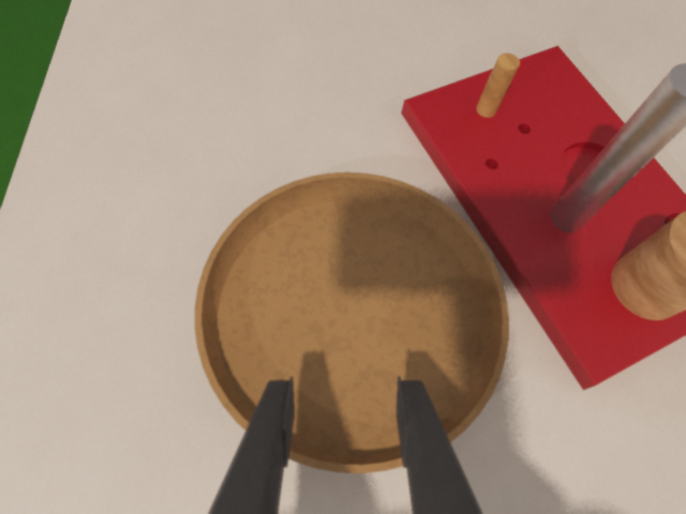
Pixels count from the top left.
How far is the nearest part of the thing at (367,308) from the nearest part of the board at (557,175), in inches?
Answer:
0.4 inches
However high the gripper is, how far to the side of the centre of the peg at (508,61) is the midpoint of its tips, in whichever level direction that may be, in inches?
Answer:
5.1 inches
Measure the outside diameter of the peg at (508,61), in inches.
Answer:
0.3 inches
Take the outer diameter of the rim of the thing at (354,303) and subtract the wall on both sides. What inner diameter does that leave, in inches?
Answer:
3.7 inches
